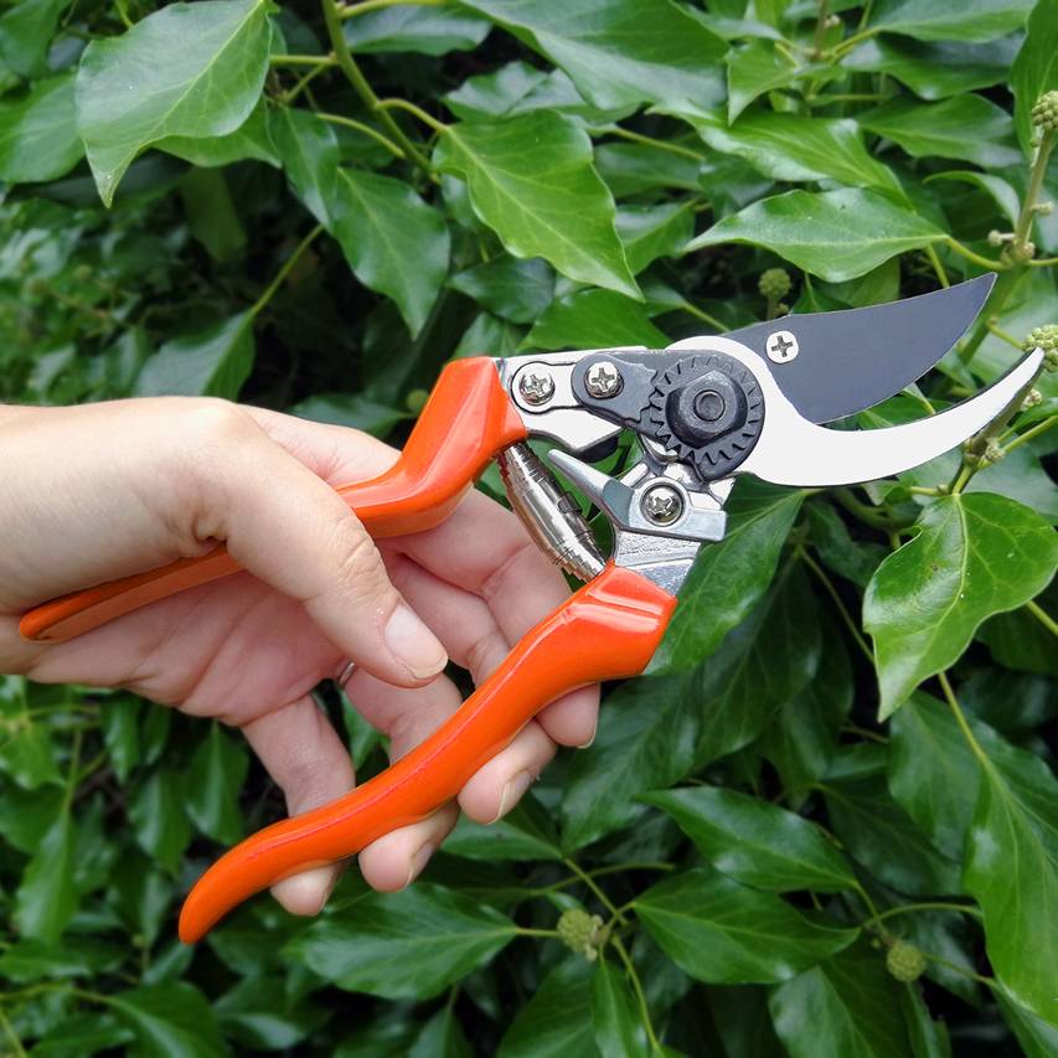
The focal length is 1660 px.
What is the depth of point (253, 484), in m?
0.326
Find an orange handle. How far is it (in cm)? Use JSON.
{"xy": [376, 502], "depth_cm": 33.8}
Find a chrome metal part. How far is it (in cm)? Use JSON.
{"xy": [550, 512], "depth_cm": 34.0}
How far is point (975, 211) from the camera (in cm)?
38.8
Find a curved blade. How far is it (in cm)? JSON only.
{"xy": [872, 448], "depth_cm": 32.5}
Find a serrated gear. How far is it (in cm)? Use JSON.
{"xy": [726, 442], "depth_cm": 33.6}
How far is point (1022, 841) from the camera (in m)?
0.349
